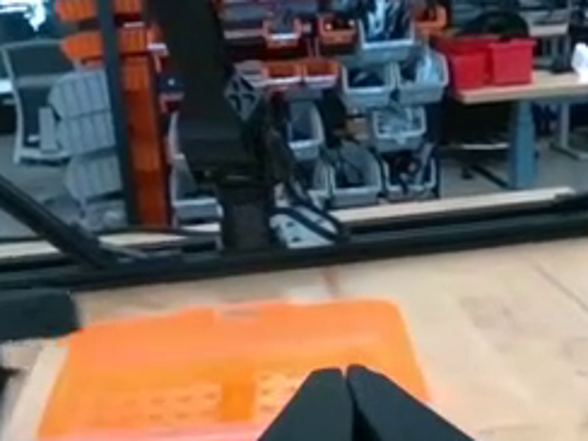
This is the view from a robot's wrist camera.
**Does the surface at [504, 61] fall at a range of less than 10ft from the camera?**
Yes.

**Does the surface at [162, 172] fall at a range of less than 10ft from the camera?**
Yes.

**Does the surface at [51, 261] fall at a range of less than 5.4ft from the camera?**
Yes.

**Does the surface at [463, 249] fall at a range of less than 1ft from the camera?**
No.

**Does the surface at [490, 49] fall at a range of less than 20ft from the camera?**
Yes.

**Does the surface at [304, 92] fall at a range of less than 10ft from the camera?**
Yes.

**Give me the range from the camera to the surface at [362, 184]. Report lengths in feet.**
7.8ft.

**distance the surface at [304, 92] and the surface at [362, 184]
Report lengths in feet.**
1.1ft.

